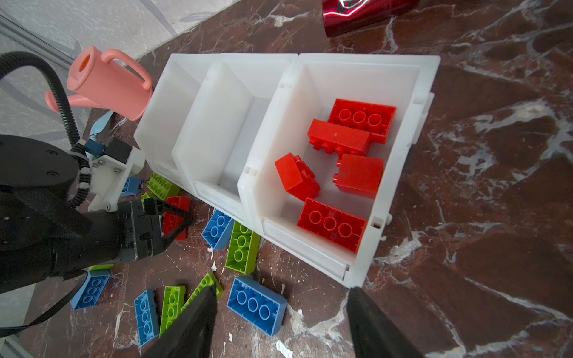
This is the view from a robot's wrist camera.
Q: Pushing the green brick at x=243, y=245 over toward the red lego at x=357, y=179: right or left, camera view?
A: right
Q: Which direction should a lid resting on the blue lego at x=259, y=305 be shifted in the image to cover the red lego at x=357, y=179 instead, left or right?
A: right
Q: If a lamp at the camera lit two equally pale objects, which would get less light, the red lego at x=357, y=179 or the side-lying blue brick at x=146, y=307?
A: the side-lying blue brick
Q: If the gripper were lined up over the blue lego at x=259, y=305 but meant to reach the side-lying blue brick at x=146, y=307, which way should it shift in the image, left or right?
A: left
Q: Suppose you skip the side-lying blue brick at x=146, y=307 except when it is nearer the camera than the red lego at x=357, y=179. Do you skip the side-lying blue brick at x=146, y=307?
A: yes
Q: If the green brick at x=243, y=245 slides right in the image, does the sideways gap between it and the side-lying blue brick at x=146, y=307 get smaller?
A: no
